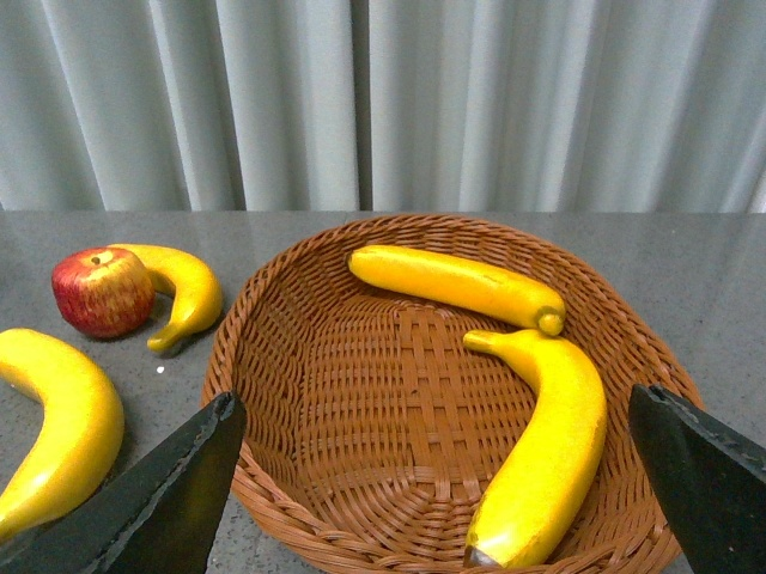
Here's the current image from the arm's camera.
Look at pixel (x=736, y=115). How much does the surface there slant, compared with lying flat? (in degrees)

88

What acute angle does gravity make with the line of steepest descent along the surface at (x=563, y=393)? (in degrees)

77

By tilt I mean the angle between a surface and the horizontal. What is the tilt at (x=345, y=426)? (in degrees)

2

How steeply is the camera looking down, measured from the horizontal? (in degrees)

29

